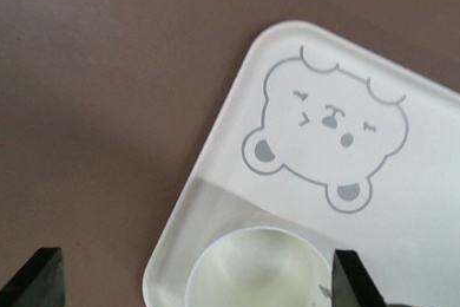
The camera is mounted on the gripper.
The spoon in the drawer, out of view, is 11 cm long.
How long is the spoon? The spoon is 11 cm long.
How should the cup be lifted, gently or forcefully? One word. Gently
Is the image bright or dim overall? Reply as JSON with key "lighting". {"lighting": "dim"}
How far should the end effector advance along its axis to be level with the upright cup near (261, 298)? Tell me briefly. Looks like 13.2 cm.
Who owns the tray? Can't tell from the photo.
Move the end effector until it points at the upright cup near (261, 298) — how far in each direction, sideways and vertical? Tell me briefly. Go 3.3 cm right and 8.0 cm down.
